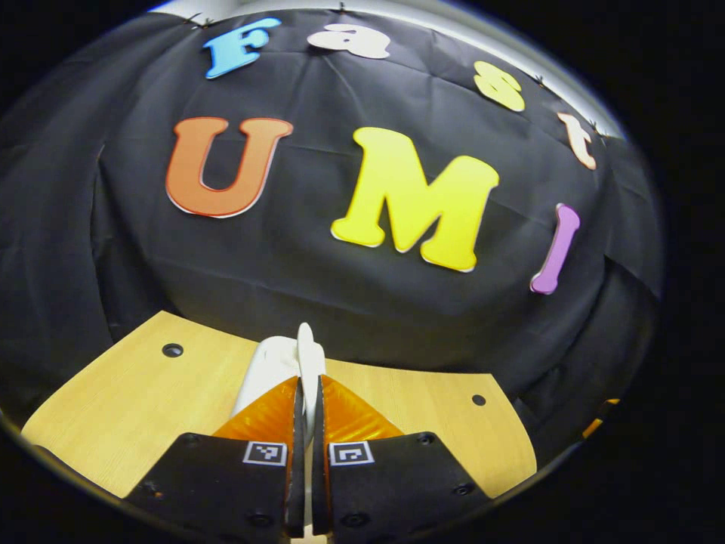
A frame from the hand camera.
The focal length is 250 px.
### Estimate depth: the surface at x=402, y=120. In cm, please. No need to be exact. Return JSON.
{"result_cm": 43}

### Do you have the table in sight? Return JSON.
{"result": true}

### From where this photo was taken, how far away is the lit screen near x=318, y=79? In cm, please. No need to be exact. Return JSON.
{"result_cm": null}

